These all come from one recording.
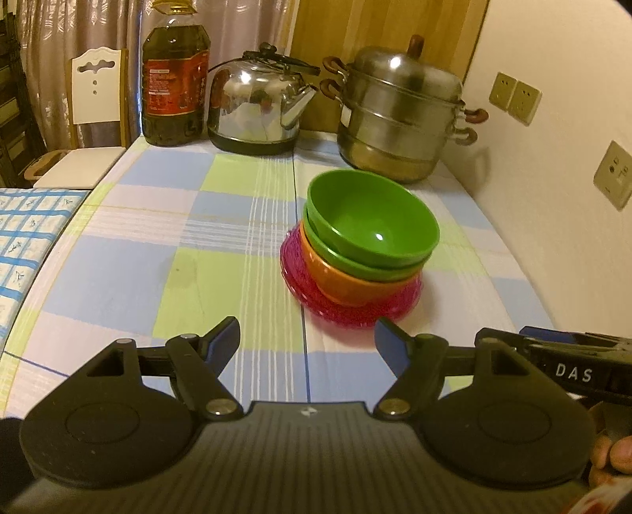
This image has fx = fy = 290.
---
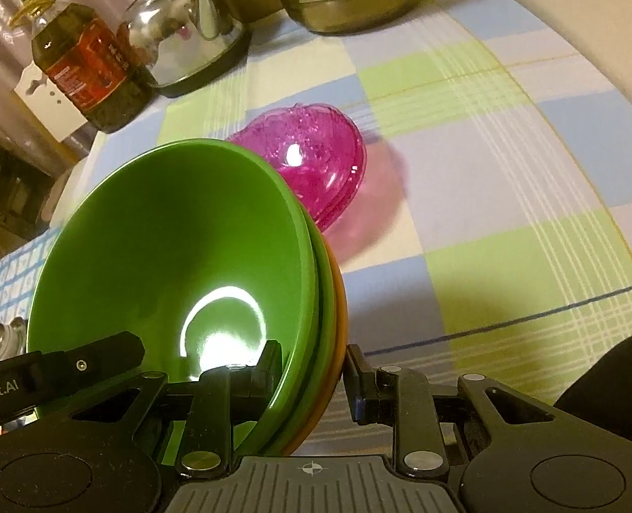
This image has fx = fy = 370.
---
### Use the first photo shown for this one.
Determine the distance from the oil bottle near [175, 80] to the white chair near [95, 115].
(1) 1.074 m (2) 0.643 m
1

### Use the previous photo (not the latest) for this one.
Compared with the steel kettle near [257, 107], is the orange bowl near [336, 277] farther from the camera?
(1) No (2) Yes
1

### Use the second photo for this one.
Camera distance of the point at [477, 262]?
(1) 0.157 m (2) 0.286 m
2

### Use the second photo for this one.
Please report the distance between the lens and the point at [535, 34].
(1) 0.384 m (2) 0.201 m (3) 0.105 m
1

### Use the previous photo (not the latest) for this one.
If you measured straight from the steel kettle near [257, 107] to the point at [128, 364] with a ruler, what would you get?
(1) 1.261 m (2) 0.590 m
2

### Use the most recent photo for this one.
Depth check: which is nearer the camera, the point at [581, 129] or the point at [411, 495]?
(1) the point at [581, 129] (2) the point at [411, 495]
2

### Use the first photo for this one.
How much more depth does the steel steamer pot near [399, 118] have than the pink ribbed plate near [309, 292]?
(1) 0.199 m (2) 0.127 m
1

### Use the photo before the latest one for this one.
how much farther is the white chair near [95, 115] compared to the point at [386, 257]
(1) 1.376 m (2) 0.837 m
2

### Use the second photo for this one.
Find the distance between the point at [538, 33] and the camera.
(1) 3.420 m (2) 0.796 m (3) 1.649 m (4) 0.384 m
4

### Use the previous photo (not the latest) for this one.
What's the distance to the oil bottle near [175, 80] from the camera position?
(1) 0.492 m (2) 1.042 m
1

